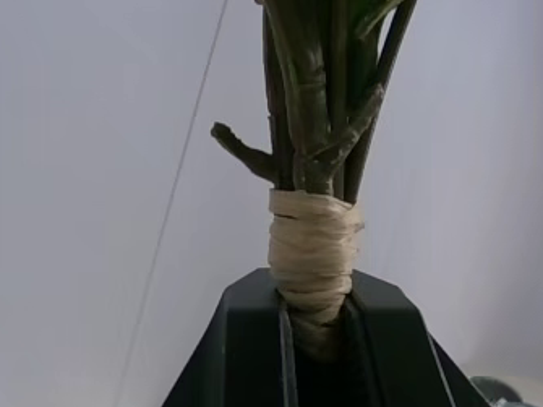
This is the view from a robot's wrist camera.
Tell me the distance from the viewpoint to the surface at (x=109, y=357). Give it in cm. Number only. 67.6
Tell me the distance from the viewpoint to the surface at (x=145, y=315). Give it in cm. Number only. 70.2
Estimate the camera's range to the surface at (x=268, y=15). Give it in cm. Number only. 7.9
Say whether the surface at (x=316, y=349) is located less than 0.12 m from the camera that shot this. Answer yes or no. yes
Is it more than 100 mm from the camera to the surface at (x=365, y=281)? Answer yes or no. no
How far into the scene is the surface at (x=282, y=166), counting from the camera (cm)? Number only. 8.1
